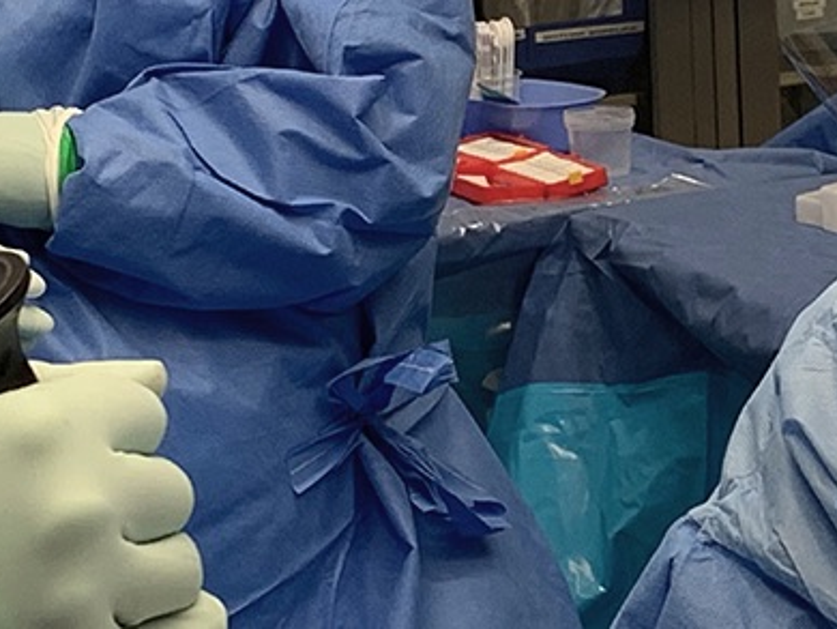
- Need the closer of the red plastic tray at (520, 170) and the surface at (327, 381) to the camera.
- The surface at (327, 381).
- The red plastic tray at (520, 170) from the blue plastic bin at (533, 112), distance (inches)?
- 7.3 in.
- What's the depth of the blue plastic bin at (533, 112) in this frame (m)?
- 3.168 m.
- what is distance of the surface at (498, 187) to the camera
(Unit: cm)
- 295.3 cm.
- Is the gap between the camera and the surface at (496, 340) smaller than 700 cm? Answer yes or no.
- Yes.
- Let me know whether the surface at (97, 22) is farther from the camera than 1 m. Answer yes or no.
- Yes.
